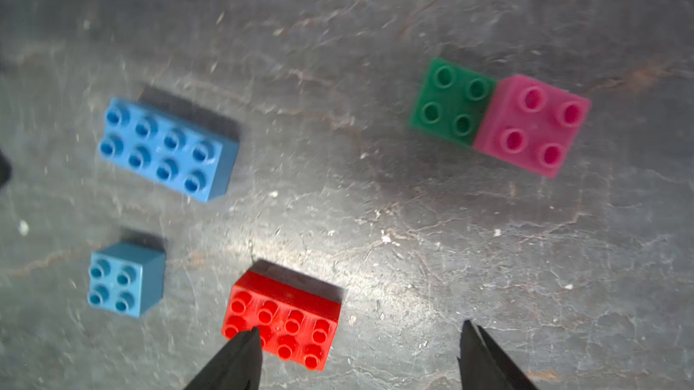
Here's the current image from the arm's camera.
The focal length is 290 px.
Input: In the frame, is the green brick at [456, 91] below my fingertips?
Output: No
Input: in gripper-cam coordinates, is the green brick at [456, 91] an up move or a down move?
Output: Up
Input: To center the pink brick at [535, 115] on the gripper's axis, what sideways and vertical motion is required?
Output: Right by 0.069 metres, up by 0.061 metres
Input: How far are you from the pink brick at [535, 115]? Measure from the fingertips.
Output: 0.109 metres
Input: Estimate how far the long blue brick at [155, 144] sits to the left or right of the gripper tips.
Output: Left by 0.112 metres
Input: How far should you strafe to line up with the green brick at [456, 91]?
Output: Right by 0.043 metres
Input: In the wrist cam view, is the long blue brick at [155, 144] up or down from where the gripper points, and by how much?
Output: Up by 0.040 metres
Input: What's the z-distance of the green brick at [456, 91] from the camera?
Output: 0.137 metres
